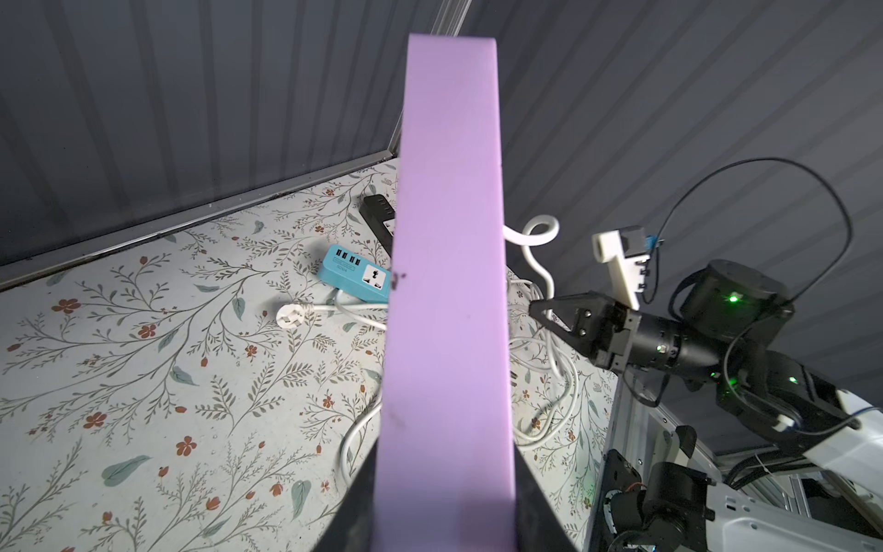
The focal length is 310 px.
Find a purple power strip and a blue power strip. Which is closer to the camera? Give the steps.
Purple power strip: pixel (446, 470), depth ≈ 6.9 cm
Blue power strip: pixel (347, 271), depth ≈ 46.9 cm
Depths: 6.9 < 46.9
Closer to the camera: purple power strip
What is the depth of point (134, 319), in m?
0.35
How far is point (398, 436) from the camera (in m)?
0.07
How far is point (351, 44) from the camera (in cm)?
48.2
